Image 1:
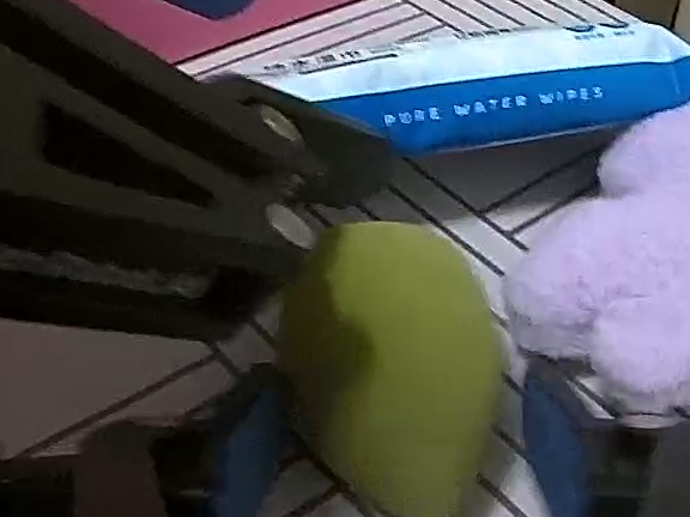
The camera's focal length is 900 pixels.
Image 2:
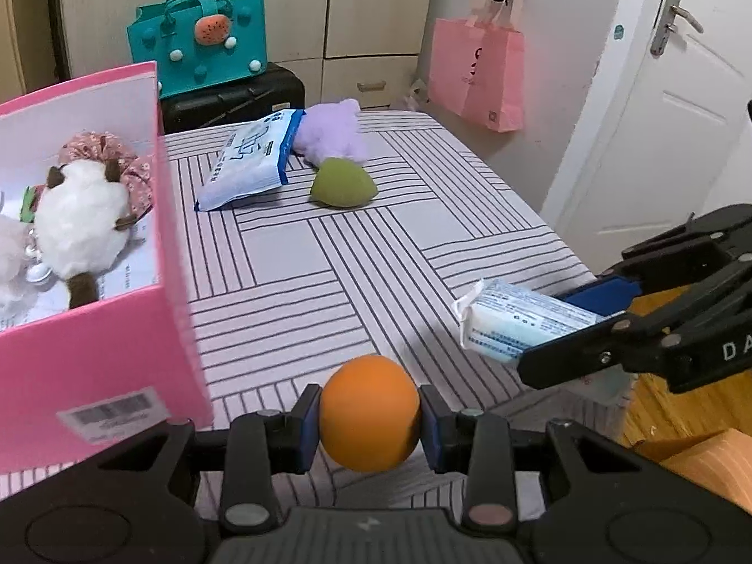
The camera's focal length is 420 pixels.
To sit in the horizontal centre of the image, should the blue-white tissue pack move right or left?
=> right
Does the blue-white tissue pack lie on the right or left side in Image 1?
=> right
